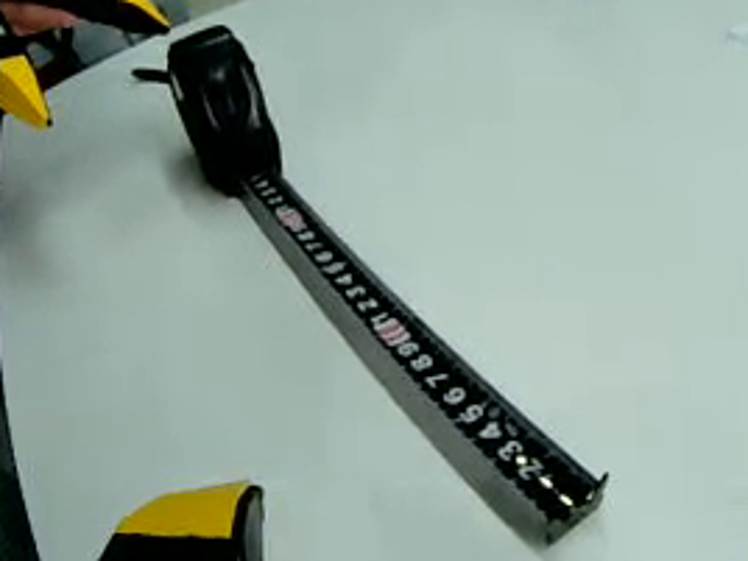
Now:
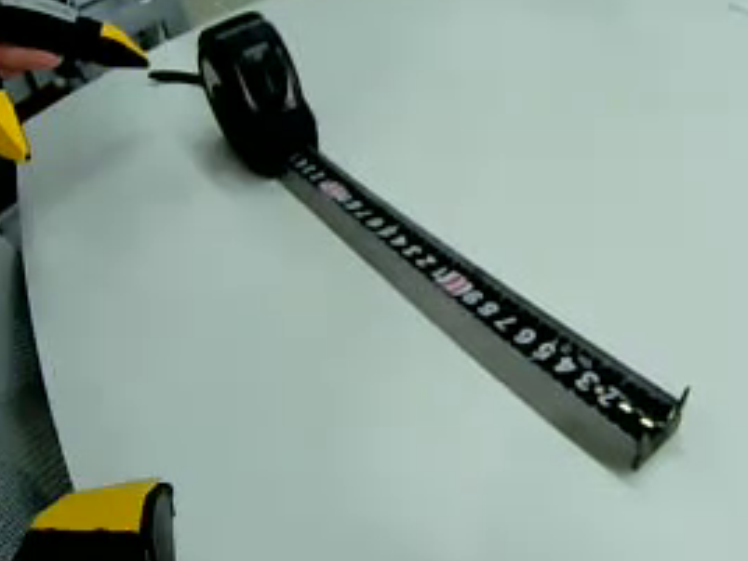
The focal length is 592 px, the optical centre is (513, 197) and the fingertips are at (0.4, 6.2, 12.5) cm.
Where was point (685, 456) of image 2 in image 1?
[603, 533]
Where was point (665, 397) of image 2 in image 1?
[586, 477]
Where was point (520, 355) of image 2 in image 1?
[446, 417]
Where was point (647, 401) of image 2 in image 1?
[567, 478]
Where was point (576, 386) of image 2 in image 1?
[498, 455]
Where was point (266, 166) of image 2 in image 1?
[227, 185]
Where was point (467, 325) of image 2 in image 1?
[399, 378]
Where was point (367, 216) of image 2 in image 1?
[316, 249]
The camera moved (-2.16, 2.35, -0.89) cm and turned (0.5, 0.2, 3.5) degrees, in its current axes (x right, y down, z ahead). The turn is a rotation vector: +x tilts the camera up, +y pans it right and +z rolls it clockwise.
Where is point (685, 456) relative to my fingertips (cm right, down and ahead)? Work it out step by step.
In image 1: (603, 533)
Lens distortion: too large to triangulate
Estimated depth: about 18.0 cm
Right of the camera: about 5.8 cm
Down from the camera: about 8.7 cm
From the fingertips = (right, down, depth) - fingertips = (5.8, 8.7, 18.0) - (0.4, 6.2, 12.5) = (5.4, 2.5, 5.5) cm
Would closing now pinch that exact spot? no
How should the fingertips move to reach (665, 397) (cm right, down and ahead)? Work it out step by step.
In image 1: (586, 477)
Lens distortion: too large to triangulate
Estimated depth: about 18.1 cm
Right of the camera: about 5.0 cm
Down from the camera: about 6.5 cm
From the fingertips = (right, down, depth) - fingertips = (5.0, 6.5, 18.1) - (0.4, 6.2, 12.5) = (4.6, 0.3, 5.6) cm
Would closing now pinch that exact spot? no
